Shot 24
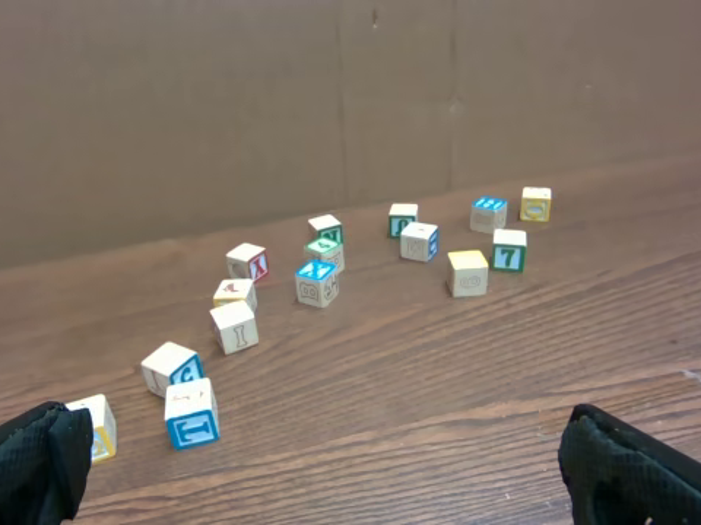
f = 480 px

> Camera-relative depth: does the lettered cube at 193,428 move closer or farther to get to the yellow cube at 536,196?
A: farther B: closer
A
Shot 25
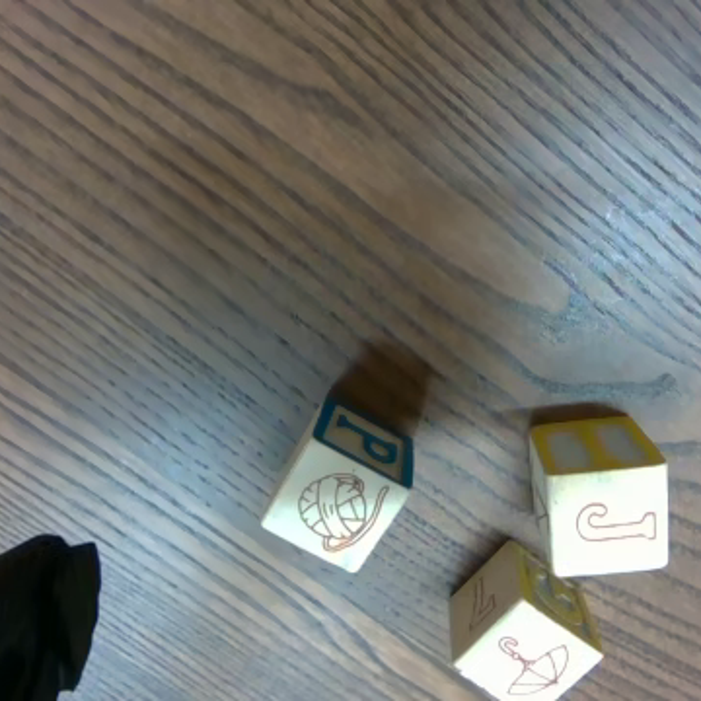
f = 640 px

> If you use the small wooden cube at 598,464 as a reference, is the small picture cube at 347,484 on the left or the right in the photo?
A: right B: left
B
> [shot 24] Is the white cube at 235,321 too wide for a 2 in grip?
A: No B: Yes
A
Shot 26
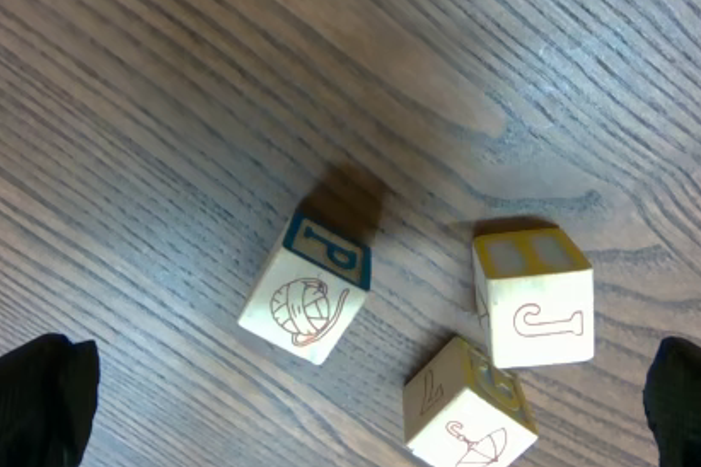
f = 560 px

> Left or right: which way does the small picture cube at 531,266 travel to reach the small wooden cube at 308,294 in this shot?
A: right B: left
B
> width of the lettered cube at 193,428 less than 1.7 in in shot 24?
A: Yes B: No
A
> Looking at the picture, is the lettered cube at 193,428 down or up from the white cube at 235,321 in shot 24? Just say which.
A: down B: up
A
